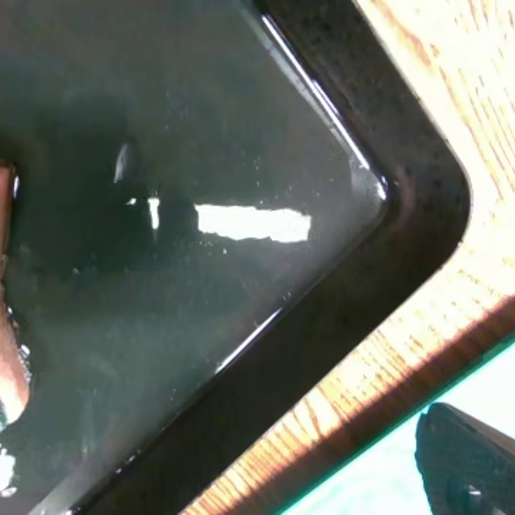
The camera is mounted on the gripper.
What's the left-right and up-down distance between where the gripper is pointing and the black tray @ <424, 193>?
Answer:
8.8 centimeters right, 1.7 centimeters up
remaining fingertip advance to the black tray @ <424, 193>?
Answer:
approx. 9.9 centimeters
